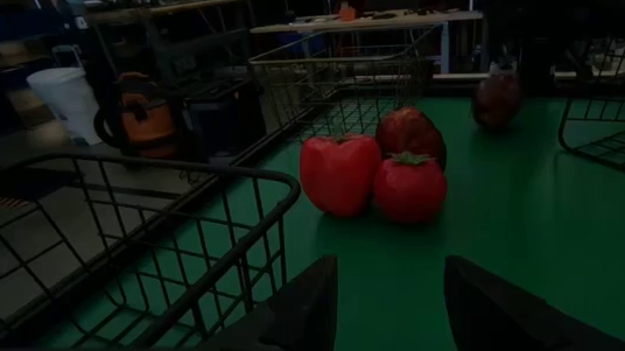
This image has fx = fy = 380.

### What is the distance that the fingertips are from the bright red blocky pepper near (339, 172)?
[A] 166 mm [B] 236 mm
B

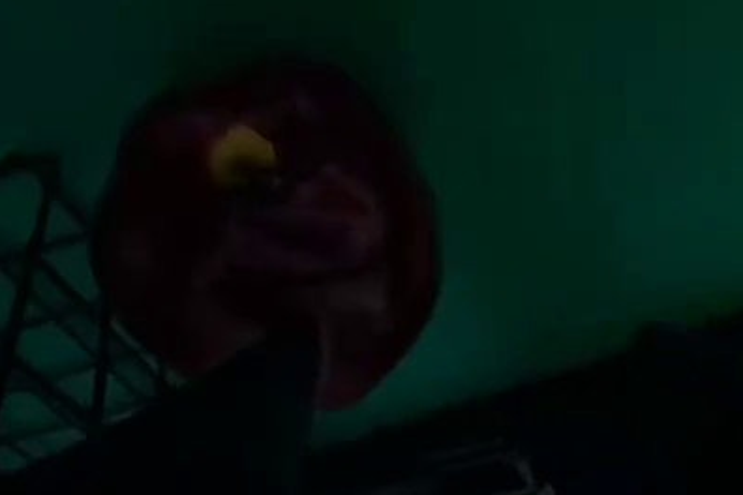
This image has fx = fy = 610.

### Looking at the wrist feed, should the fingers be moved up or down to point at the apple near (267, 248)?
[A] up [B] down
A

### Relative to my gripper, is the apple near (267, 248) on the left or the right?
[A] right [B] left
B

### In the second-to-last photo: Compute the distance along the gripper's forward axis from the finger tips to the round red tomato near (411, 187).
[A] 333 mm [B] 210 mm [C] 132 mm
B

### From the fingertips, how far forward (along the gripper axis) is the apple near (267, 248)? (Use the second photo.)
10 mm

